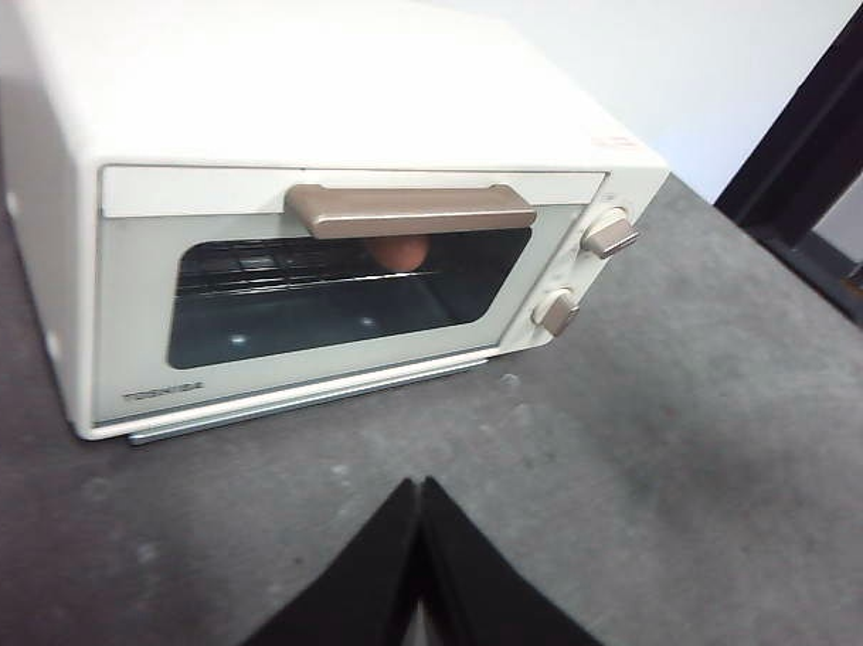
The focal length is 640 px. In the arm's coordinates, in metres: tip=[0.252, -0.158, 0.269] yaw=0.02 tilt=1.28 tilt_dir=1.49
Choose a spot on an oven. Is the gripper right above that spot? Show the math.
Oven: pixel (339, 213)
Going straight down, the gripper lands: below the image
Gap right in the image ≈ -0.026 m
Gap up in the image ≈ 0.174 m
Image right, in the arm's axes = (cos(yaw), sin(yaw)) = (cos(0.02), sin(0.02)) = (1.000, 0.020)
Image up, in the arm's axes = (-sin(yaw), cos(yaw)) = (-0.020, 1.000)
Move = gap right * image right + gap up * image up = -0.026 * (1.000, 0.020) + 0.174 * (-0.020, 1.000) = (-0.029, 0.173) m
New position = tip + move = (0.252, -0.158) + (-0.029, 0.173) = (0.223, 0.015) m
Distance to move = sqrt((-0.029)^2 + 0.173^2) = 0.175 m
Lined up (within 0.02 m)? 0.175 >= 0.02, so no
